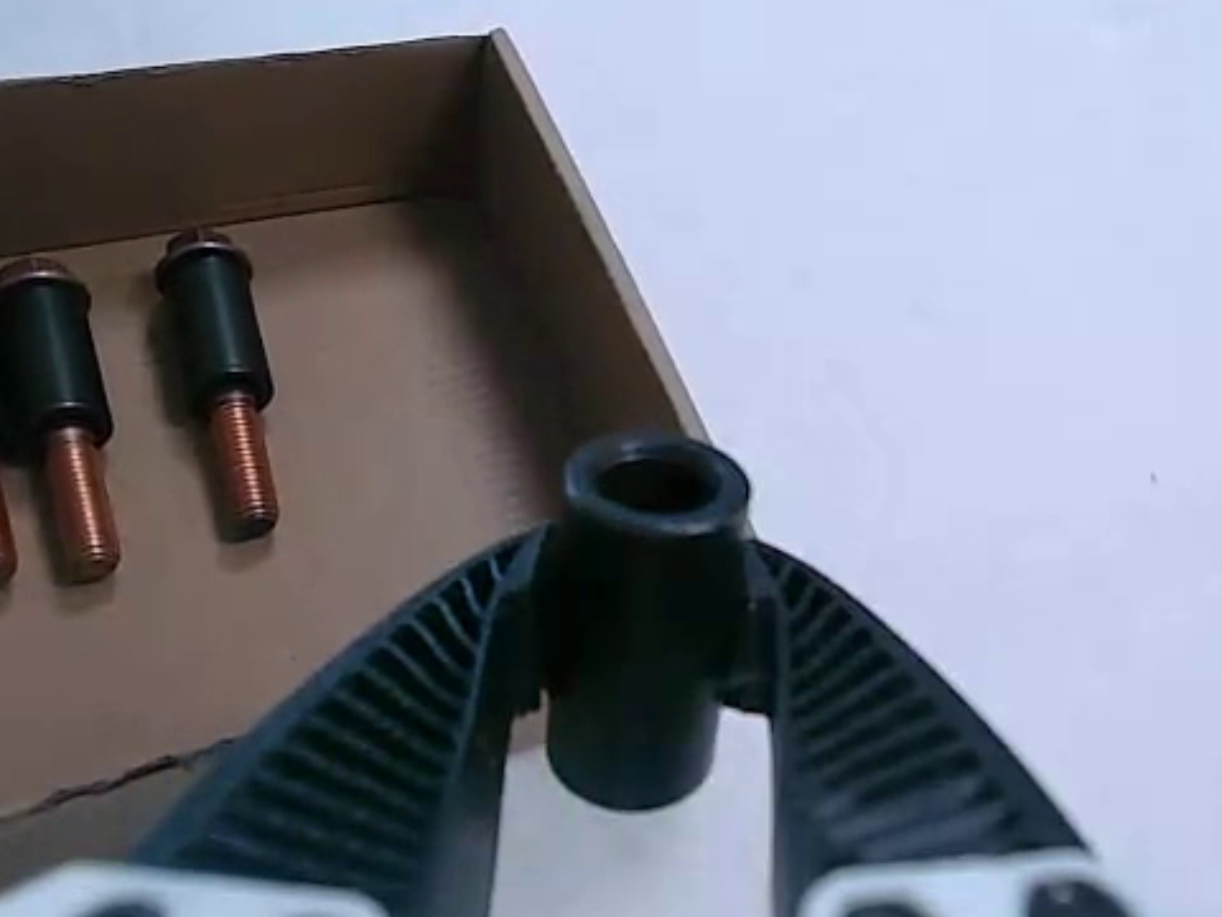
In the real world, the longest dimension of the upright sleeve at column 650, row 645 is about 4.1 cm.
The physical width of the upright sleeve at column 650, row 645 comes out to 2.2 cm.
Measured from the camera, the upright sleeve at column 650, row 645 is 11.9 cm away.
